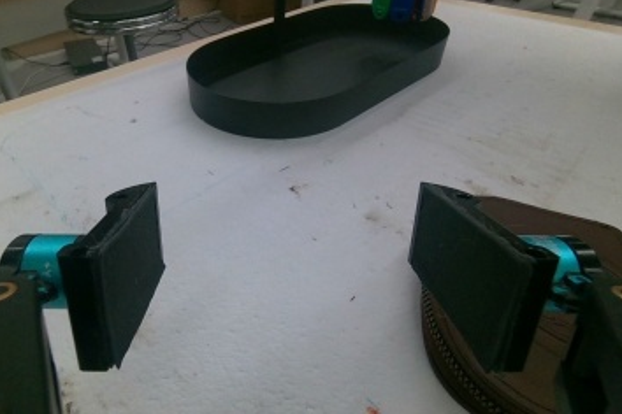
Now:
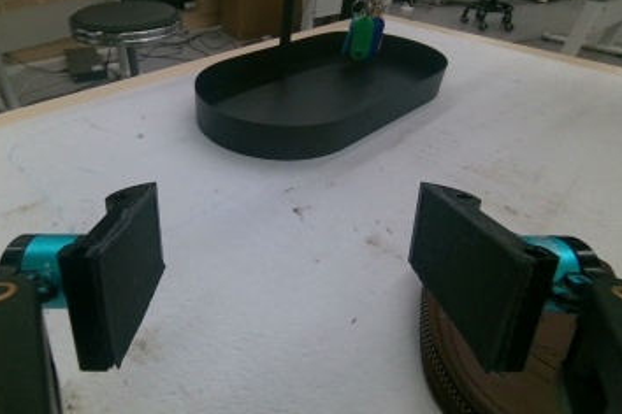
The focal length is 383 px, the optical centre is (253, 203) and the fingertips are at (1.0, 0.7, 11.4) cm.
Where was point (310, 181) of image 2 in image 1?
[307, 159]
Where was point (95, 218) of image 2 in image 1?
[90, 209]
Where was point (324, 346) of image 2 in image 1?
[322, 325]
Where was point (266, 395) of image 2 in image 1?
[262, 376]
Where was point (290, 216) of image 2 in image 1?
[287, 195]
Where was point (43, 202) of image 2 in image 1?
[35, 191]
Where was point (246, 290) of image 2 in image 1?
[242, 271]
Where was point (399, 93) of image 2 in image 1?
[400, 66]
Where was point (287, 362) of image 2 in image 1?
[284, 342]
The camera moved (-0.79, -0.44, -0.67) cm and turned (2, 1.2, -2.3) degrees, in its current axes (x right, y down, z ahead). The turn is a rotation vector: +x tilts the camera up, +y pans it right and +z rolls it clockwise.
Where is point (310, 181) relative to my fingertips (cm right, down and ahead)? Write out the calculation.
Same point in image 1: (307, 159)
Lens distortion: small
Corrected for the turn = (307, 159) rotated by (-2, -1.2, 2.3) degrees = (300, 175)
Shift in x = 300 - 310 = -10 px
Pixels from centre = 300 - 253 = 47 px
Depth = (focal length * move right - pixels from centre * move ahead) / shift = (383 * (-0.79) - 47 * (-0.67)) / (-10) = (-302.57 - (-31.49)) / (-10) = -271.08 / (-10) = 27.1 cm
Right of the camera = (x - centre x) * depth / focal length = (310 - 253) * 27.1 / 383 = 4.0 cm
Down from the camera = (y - centre y) * depth / focal length = (181 - 203) * 27.1 / 383 = -1.6 cm
From the fingertips = (right, down, depth) - fingertips = (4.0, -1.6, 27.1) - (1.0, 0.7, 11.4) = (3.0, -2.3, 15.7) cm
Is that point where the fingertips would close? no
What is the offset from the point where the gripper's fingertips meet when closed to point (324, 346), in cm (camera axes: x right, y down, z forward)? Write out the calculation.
Same point in image 1: (322, 325)
Lens distortion: small
Corrected for the turn = (322, 325) rotated by (-2, -1.2, 2.3) degrees = (309, 342)
Shift in x = 309 - 324 = -15 px
Pixels from centre = 309 - 253 = 56 px
Depth = (focal length * move right - pixels from centre * move ahead) / shift = (383 * (-0.79) - 56 * (-0.67)) / (-15) = (-302.57 - (-37.52)) / (-15) = -265.05 / (-15) = 17.7 cm
Right of the camera = (x - centre x) * depth / focal length = (324 - 253) * 17.7 / 383 = 3.3 cm
Down from the camera = (y - centre y) * depth / focal length = (346 - 203) * 17.7 / 383 = 6.6 cm
From the fingertips = (right, down, depth) - fingertips = (3.3, 6.6, 17.7) - (1.0, 0.7, 11.4) = (2.3, 5.9, 6.3) cm
Is that point where the fingertips would close? no
